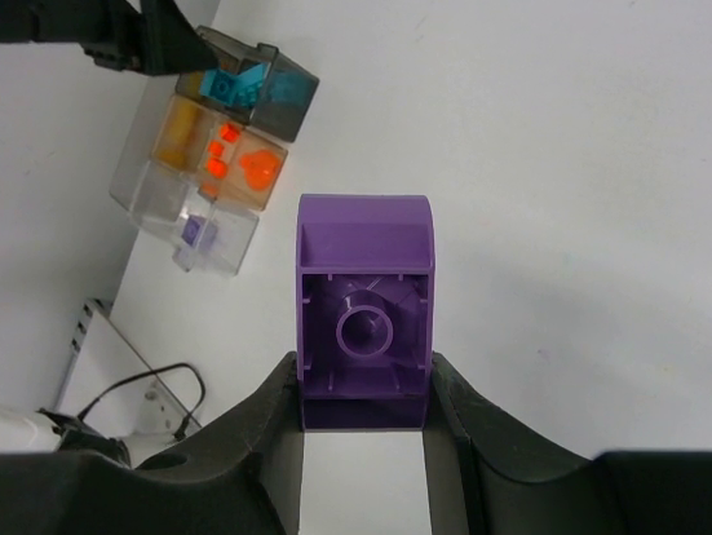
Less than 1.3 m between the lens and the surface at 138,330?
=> Yes.
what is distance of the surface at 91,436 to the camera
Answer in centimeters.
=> Maybe 47.9 cm.
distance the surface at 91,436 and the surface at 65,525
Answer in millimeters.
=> I'd say 521 mm.
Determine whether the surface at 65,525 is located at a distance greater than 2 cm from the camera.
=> Yes.
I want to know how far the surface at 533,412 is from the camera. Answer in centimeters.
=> It's roughly 35.2 cm from the lens.
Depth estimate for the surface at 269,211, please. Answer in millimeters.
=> That's 562 mm.
